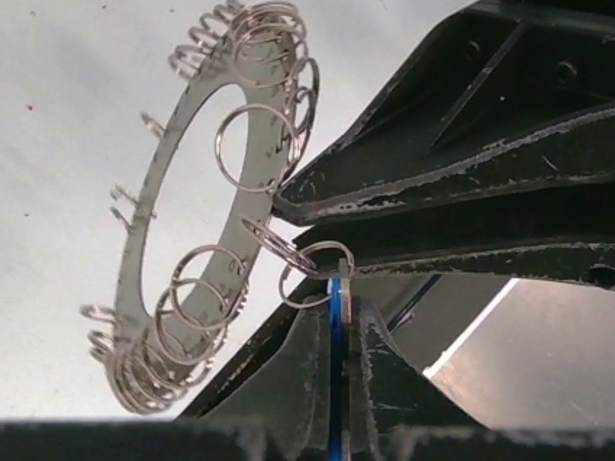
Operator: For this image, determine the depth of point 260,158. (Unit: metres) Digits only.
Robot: 0.179
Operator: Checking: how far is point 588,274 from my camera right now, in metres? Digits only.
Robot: 0.157
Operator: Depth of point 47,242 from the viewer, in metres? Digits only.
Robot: 0.384
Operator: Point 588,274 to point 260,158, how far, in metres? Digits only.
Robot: 0.094
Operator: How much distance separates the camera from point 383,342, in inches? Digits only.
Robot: 4.3
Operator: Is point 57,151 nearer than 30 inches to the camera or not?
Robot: yes
